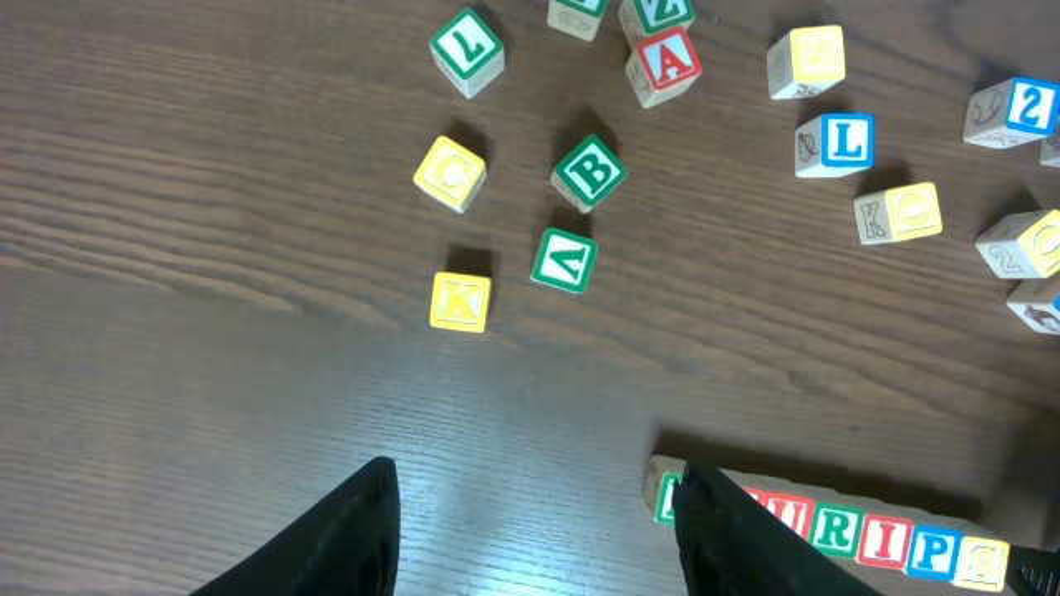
Question: If the robot picked up the yellow-topped cube located at 451,174, would it need to carry it left or right to reach the wooden cube located at 804,57?
Answer: right

Question: For the wooden cube located at 804,57, the stationary target, which direction must the block located at 466,43 be moved horizontally in the image?
Answer: right

Question: Looking at the gripper camera image, is the yellow-topped cube located at 451,174 wider than 7 centimetres?
Answer: Nope

Question: With the block located at 466,43 as the reference, is the yellow-topped cube located at 451,174 down or up on screen?
Answer: down

Question: To bring the yellow-topped cube located at 451,174 over to the wooden cube located at 804,57, does the robot need to move it down or up in the image?
Answer: up

